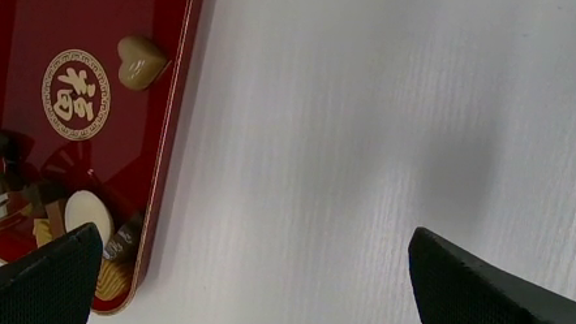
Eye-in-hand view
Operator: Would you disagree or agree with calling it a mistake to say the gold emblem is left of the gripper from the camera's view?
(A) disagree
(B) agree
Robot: A
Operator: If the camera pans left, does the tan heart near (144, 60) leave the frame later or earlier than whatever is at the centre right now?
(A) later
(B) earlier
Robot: A
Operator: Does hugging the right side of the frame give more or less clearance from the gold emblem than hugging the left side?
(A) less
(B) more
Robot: B
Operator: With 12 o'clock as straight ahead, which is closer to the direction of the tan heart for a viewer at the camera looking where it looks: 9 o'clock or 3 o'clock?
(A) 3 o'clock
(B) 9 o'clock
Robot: B
